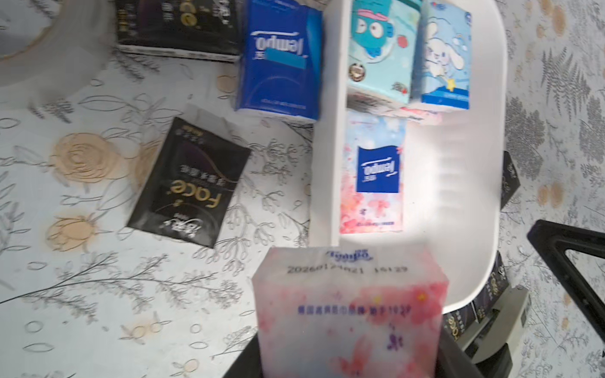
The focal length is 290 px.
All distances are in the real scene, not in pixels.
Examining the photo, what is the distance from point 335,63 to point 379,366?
154 mm

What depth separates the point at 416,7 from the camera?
18.5cm

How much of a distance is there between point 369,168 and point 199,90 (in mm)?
123

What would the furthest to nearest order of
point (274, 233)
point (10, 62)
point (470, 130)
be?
point (470, 130) > point (274, 233) > point (10, 62)

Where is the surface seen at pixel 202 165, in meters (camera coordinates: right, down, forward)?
(-0.058, -0.014, 0.184)

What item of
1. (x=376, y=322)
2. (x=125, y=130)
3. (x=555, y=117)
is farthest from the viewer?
(x=555, y=117)

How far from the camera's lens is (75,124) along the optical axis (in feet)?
0.596

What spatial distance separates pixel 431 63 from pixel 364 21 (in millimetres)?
59

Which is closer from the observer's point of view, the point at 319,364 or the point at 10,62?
the point at 319,364

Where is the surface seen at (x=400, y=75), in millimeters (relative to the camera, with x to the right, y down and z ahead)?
(67, -72, 185)

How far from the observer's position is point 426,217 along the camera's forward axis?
28.2cm

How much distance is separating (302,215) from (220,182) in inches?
2.90

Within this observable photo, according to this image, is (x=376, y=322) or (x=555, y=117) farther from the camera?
(x=555, y=117)

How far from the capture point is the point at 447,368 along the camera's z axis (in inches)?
2.72

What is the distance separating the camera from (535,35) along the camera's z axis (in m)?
0.341

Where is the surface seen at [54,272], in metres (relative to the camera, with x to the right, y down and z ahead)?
(-0.133, 0.042, 0.185)

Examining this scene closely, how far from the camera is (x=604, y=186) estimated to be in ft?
1.479

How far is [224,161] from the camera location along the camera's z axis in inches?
7.41

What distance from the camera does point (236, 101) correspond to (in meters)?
0.210

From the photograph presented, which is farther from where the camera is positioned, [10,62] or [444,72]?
[444,72]

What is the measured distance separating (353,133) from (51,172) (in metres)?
0.169

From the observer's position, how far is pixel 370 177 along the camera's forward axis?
0.184 m

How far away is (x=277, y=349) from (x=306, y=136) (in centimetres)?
17.7
